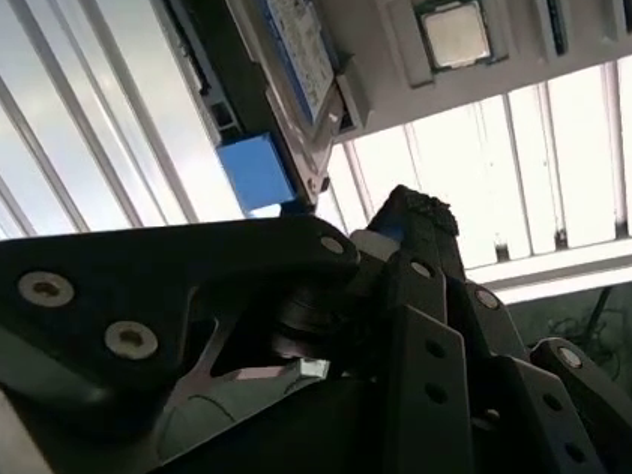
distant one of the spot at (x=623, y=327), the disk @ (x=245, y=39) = the spot at (x=623, y=327)
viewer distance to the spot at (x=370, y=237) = 136 mm
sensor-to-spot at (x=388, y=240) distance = 137 mm
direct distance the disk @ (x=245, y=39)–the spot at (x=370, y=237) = 98 mm
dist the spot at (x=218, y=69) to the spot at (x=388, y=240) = 101 mm
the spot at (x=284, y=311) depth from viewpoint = 108 mm
